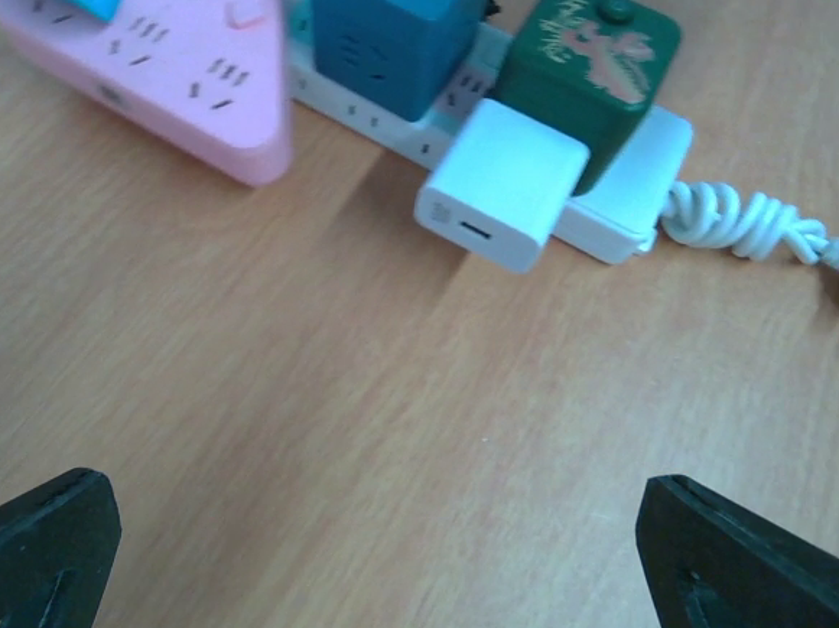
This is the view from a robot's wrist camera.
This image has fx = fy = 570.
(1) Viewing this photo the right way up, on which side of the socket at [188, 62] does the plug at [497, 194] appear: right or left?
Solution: right
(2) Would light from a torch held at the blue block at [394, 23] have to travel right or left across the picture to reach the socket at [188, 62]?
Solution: left
